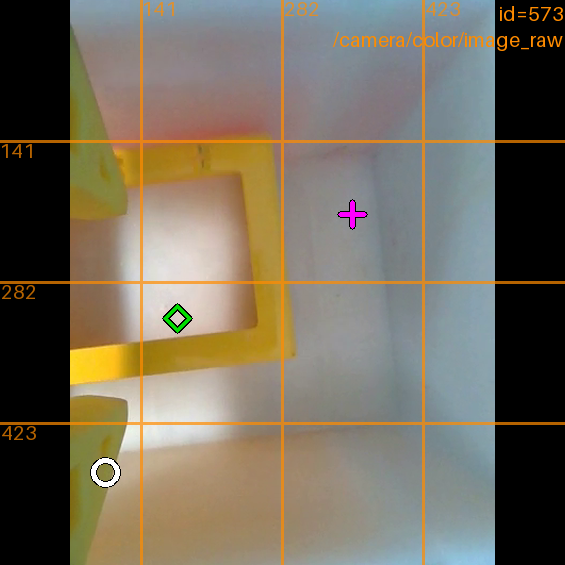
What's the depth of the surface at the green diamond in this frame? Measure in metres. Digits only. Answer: 0.145
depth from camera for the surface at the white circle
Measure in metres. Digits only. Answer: 0.074
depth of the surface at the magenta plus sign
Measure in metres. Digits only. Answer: 0.153
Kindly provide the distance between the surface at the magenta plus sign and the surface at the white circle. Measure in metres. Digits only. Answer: 0.115
